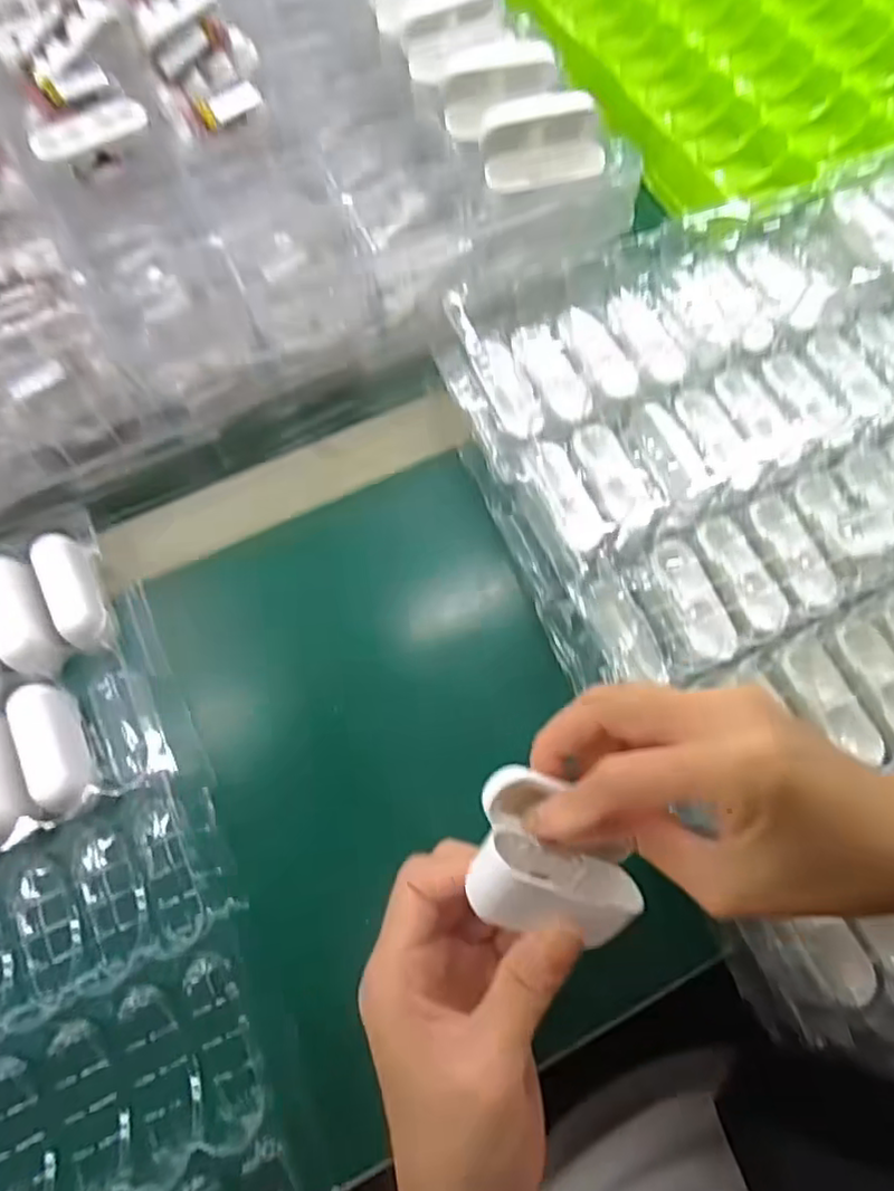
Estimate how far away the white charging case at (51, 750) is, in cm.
33.0
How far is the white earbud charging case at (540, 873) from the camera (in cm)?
24.5
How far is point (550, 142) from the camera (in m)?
0.355
